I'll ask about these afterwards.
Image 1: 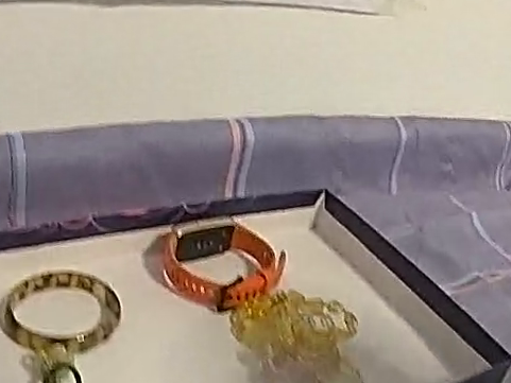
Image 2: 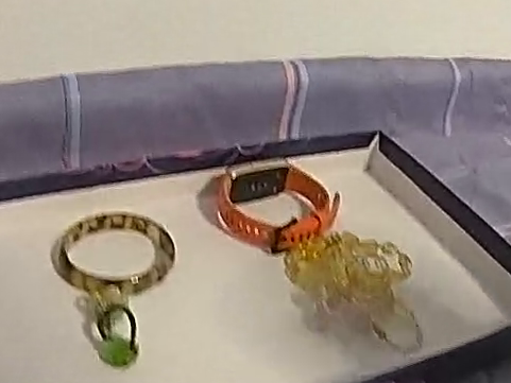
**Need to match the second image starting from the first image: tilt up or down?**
down

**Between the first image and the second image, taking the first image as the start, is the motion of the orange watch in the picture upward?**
yes

